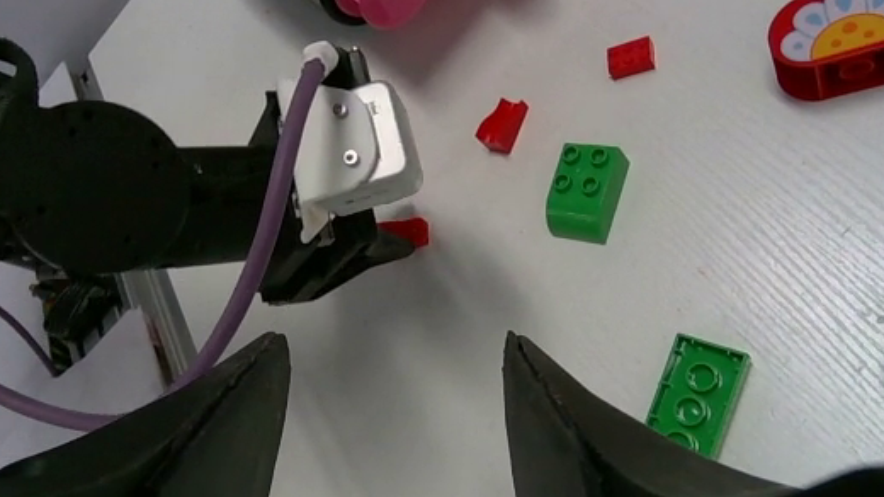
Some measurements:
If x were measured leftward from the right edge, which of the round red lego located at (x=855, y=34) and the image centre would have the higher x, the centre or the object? the centre
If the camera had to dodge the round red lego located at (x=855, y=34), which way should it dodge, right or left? left
